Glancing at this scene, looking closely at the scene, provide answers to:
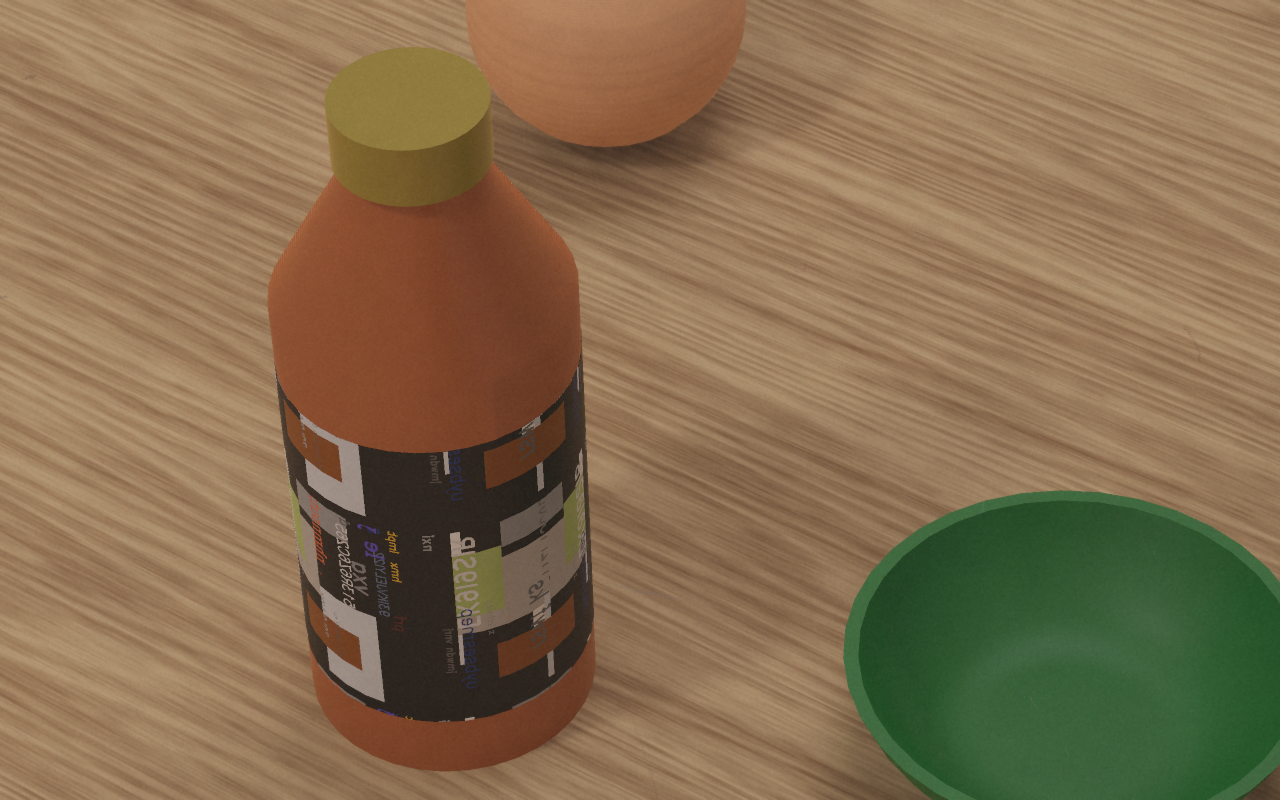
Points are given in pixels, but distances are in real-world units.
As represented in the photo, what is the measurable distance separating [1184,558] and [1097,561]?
0.018 metres

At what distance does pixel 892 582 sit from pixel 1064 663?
0.041m

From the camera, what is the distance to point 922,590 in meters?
0.759

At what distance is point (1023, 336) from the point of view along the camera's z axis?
84.2cm

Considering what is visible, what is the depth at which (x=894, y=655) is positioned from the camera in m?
0.750

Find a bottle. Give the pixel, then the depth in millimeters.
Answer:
(434, 429), 685 millimeters

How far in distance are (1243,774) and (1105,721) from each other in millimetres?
37

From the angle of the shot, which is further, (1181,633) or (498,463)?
(1181,633)

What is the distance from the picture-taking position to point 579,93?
0.857 metres

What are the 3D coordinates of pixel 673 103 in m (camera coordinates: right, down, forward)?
(0.008, -0.069, 0.864)

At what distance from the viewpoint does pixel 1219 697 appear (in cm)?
75.0

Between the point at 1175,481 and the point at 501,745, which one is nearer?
the point at 501,745

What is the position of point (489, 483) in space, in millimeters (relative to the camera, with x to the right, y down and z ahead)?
(-28, 16, 698)

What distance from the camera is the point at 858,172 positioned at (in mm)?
885

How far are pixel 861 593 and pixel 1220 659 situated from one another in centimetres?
7.5

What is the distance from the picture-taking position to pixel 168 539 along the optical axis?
2.625 ft

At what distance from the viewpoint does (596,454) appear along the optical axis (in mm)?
817

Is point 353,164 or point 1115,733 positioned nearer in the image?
point 353,164
